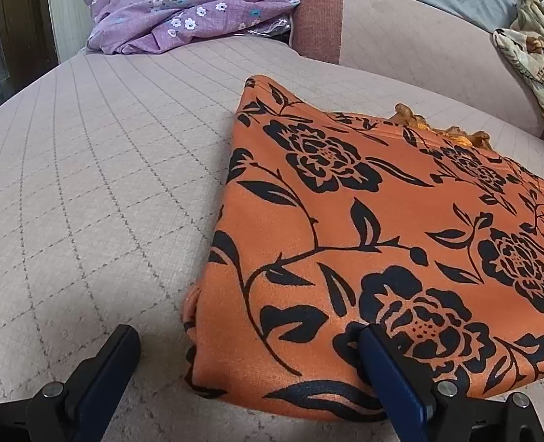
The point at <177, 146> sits 22 centimeters from the camera.
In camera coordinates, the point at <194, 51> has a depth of 46 centimeters.
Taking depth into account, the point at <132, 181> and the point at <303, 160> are 11 centimeters apart.
